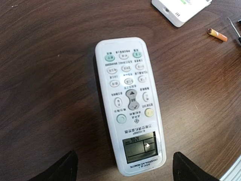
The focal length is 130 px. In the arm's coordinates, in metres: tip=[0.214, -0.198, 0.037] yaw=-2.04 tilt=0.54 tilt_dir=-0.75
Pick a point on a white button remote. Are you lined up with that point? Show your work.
White button remote: at (130, 109)
Going straight down, the gripper lands at: (123, 155)
Offset right in the picture ≈ 0.006 m
Offset up in the picture ≈ 0.042 m
Picture right, in the arm's axes = (cos(yaw), sin(yaw)) = (cos(-2.04), sin(-2.04)) = (-0.452, -0.892)
Picture up, in the arm's axes = (-sin(yaw), cos(yaw)) = (0.892, -0.452)
Move = offset right × picture right + offset up × picture up = 0.006 × (-0.452, -0.892) + 0.042 × (0.892, -0.452) = (0.035, -0.024) m
New position = tip + move = (0.214, -0.198) + (0.035, -0.024) = (0.249, -0.222) m
Distance to move = √(0.035² + (-0.024)²) = 0.042 m
Lined up (within 0.02 m)? 0.042 ≥ 0.02, so no
